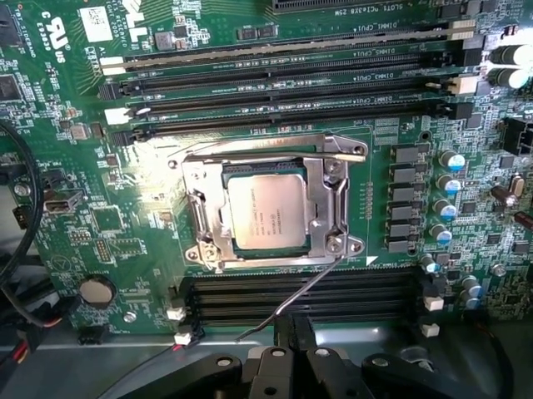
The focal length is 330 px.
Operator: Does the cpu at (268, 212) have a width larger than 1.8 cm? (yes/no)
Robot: yes
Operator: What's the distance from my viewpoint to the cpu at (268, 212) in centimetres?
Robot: 17.2 cm
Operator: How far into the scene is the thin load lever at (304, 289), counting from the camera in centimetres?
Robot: 19.3 cm
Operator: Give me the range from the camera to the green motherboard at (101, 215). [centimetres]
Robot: 18.8 cm
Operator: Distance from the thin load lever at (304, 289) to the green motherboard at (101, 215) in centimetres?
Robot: 12.5 cm
